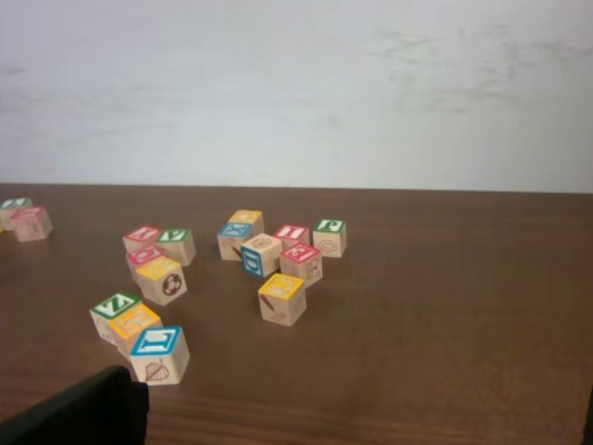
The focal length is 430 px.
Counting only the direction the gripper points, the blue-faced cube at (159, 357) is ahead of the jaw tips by 167 mm.
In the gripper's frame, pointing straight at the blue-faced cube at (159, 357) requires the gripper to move down.
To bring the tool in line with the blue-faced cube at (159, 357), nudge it left.
